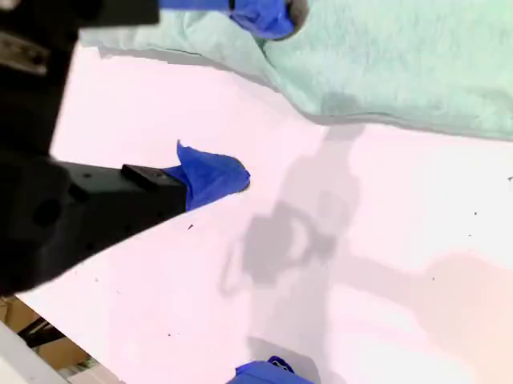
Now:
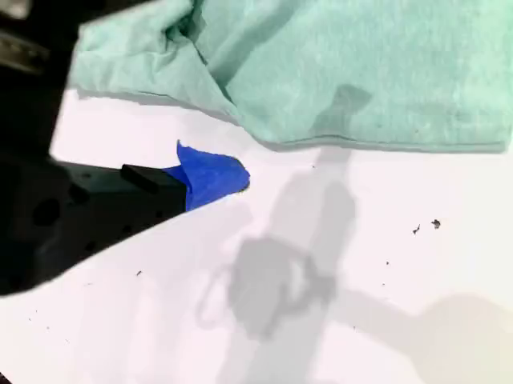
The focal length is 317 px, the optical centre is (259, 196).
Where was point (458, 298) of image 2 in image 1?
out of view
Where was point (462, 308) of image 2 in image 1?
out of view
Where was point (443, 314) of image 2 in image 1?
out of view
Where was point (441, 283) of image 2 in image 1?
out of view
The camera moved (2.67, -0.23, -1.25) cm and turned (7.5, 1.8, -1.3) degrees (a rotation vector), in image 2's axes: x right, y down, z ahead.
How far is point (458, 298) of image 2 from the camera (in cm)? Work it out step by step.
Same point in image 1: out of view, so can't triangulate
Depth ≈ 12.2 cm
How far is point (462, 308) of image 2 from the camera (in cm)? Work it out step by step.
Same point in image 1: out of view, so can't triangulate
Depth ≈ 12.1 cm
